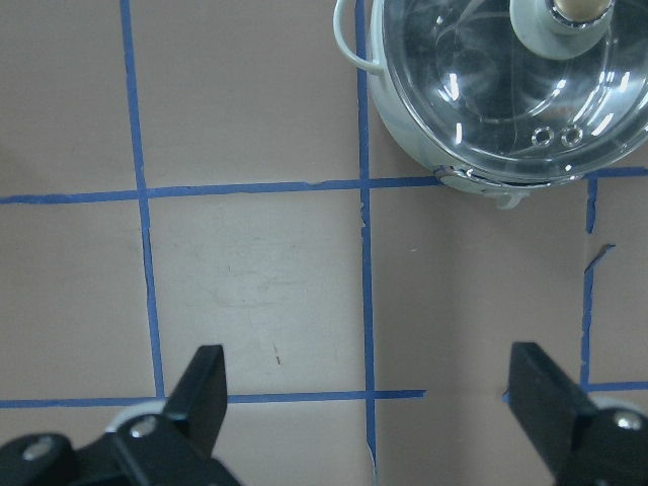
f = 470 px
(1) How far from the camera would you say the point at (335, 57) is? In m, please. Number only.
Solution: 0.484
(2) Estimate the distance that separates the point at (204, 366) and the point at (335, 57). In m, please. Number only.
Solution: 0.421
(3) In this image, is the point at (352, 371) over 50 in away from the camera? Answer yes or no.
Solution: No
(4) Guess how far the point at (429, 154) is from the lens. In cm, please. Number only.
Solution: 39.5
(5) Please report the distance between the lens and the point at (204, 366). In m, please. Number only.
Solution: 0.128
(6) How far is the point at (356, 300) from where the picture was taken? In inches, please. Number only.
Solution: 20.5
